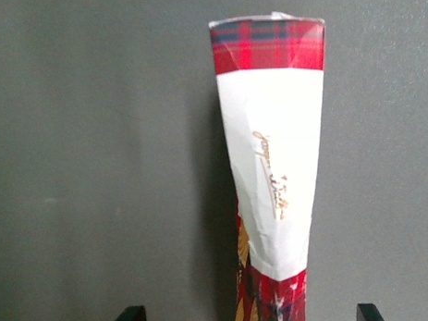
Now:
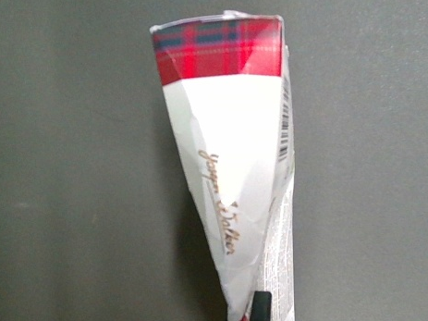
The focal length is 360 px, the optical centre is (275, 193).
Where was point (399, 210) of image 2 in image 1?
[405, 197]
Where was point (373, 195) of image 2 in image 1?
[380, 184]
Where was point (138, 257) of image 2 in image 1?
[158, 247]
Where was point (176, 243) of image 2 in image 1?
[194, 233]
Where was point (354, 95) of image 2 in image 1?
[360, 90]
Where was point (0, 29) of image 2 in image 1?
[30, 36]
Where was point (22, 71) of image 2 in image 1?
[50, 75]
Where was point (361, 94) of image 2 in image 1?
[367, 89]
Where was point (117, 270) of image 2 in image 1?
[139, 260]
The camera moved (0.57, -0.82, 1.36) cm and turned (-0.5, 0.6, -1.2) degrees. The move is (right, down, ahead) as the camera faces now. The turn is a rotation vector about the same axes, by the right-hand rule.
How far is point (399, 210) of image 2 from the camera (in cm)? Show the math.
In image 1: (405, 197)
Lens distortion: small
Without the rotation = (405, 197) rotated by (0.5, -0.6, 1.2) degrees = (401, 197)
Disparity in y = 197 - 210 = -13 px
Pixels from centre = 197 - 193 = 4 px
Depth = (focal length * move down - pixels from centre * move ahead) / disparity = (360 * (-0.82) - 4 * 1.36) / (-13) = (-295.2 - 5.44) / (-13) = -300.64 / (-13) = 23.1 cm
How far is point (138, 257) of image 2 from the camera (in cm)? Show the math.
In image 1: (158, 247)
Lens distortion: small
Without the rotation = (158, 247) rotated by (0.5, -0.6, 1.2) degrees = (153, 241)
Disparity in y = 241 - 257 = -16 px
Pixels from centre = 241 - 193 = 48 px
Depth = (focal length * move down - pixels from centre * move ahead) / disparity = (360 * (-0.82) - 48 * 1.36) / (-16) = (-295.2 - 65.28) / (-16) = -360.48 / (-16) = 22.5 cm
